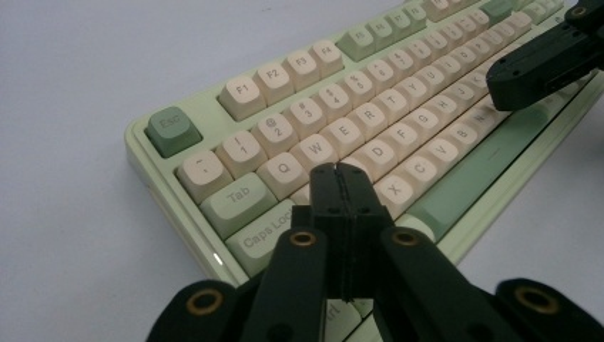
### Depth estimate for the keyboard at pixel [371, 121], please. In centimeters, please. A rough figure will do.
Approximately 16 cm

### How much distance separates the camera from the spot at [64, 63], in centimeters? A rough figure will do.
Approximately 20 cm

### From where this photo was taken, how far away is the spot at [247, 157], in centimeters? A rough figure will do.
Approximately 13 cm

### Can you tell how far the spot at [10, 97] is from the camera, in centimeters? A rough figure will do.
Approximately 18 cm

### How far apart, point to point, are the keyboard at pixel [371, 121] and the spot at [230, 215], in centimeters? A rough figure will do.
Approximately 9 cm

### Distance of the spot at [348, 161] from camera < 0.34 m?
Yes

